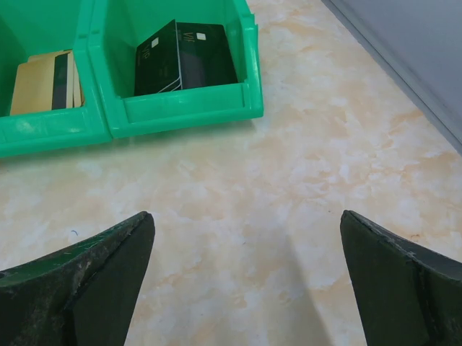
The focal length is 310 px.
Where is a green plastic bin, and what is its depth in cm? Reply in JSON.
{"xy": [126, 19], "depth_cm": 30.3}
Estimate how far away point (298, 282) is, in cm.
20.5
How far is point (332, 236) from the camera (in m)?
0.22
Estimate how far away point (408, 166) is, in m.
0.26
